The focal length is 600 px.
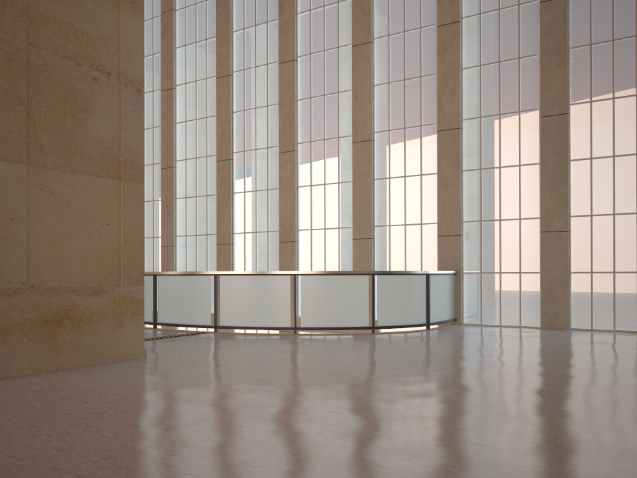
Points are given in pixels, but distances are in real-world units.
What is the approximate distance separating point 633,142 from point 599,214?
218 centimetres

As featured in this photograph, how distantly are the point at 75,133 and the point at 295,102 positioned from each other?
43.6 feet

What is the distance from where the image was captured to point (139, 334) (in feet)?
39.2

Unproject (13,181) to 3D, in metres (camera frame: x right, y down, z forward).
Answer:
(-5.00, -0.94, 9.92)

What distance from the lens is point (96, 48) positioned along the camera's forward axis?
11.5m

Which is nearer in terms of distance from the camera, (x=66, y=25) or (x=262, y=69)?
(x=66, y=25)

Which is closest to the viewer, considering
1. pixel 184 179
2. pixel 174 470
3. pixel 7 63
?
pixel 174 470

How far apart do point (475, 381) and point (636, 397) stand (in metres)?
2.25

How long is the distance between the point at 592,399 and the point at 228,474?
17.3 feet

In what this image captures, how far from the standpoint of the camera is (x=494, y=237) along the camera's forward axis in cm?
1905

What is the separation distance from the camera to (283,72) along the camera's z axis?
935 inches

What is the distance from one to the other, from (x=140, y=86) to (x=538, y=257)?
493 inches

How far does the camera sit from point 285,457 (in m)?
5.38

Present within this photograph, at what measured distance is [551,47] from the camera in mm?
18281

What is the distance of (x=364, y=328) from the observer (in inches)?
650

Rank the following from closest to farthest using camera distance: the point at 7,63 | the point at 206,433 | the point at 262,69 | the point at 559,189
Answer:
the point at 206,433, the point at 7,63, the point at 559,189, the point at 262,69

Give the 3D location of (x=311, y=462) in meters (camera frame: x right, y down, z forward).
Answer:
(-0.06, 1.99, 5.24)

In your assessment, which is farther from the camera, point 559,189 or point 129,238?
point 559,189

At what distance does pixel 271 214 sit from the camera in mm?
23924

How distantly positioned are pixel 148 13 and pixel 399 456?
2744 centimetres

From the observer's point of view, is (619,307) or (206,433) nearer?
(206,433)

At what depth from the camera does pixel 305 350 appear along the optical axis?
13.0m

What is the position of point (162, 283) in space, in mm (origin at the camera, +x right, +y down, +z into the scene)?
(-4745, 1369, 18169)
